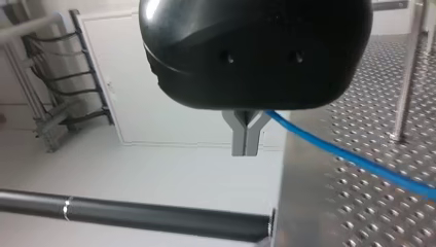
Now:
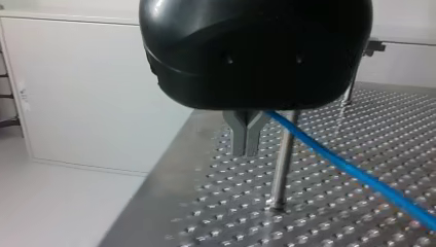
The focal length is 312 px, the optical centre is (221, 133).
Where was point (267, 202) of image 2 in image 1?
[390, 136]
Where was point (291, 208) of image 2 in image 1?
[409, 139]
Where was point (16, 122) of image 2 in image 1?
[103, 113]
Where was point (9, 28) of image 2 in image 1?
[92, 30]
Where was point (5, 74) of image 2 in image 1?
[90, 71]
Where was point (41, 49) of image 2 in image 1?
[122, 45]
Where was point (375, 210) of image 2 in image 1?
out of view
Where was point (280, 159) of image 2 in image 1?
[402, 102]
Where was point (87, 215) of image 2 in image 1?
[181, 184]
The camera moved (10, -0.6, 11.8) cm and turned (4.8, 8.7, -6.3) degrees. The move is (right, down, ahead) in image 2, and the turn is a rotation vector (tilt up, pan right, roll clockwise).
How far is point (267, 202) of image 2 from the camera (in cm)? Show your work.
Same point in image 1: (390, 136)
Lens distortion: small
With the camera's turn undone = (390, 136) rotated by (-4.8, -8.7, 6.3) degrees = (331, 176)
Parallax in x = 331 - 267 = 64 px
Pixels from centre = 331 - 221 = 110 px
Depth = (focal length · move right - pixels from centre · move ahead) / parallax = (312 · 10 - 110 · 11.8) / 64 = (3120 - 1298) / 64 = 1822 / 64 = 28.5 cm
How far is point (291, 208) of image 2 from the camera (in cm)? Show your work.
Same point in image 1: (409, 139)
Lens distortion: small
With the camera's turn undone = (409, 139) rotated by (-4.8, -8.7, 6.3) degrees = (348, 181)
Parallax in x = 348 - 291 = 57 px
Pixels from centre = 348 - 221 = 127 px
Depth = (focal length · move right - pixels from centre · move ahead) / parallax = (312 · 10 - 127 · 11.8) / 57 = (3120 - 1498.6) / 57 = 1621.4 / 57 = 28.4 cm
